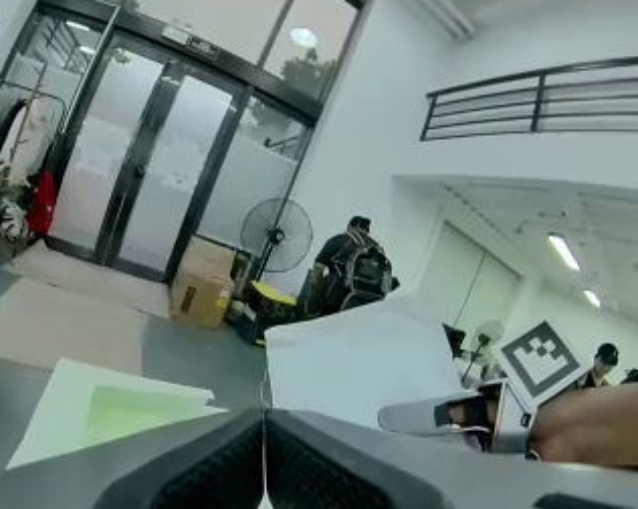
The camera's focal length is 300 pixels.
Let me know the depth of the point at (x=77, y=130). Answer: 2.37 m
What's the length of the vector from the point at (x=529, y=184) to the point at (x=285, y=249)? Answer: 2.47 m
How far from the camera would you say the point at (x=529, y=184) is? Answer: 2.55 m
If you measured straight from the point at (x=164, y=207) to the point at (x=441, y=354) with a ruler, what would you get? Answer: 3.26 m
Camera distance of the point at (x=164, y=207)? Answer: 2.99 m
